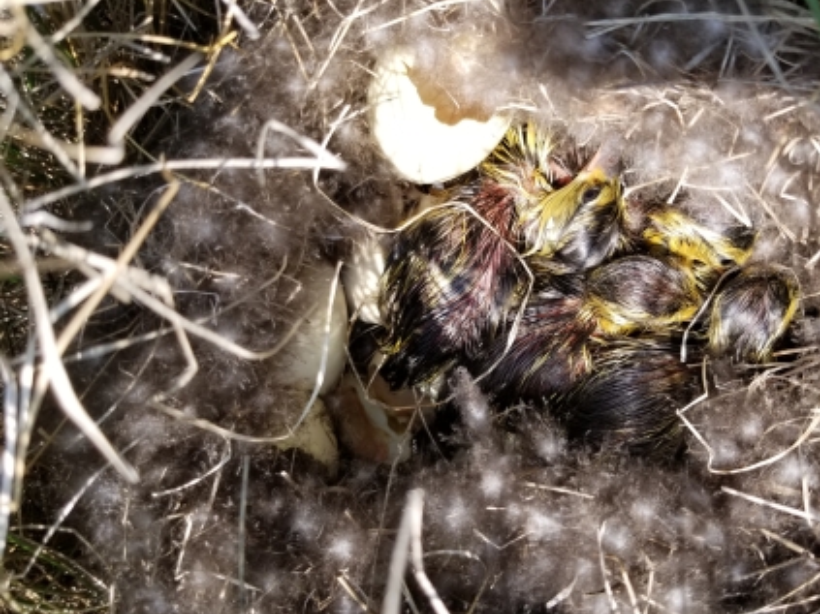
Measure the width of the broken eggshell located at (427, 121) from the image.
0.039 m.

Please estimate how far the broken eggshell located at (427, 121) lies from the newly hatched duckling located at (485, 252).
0.044 m.

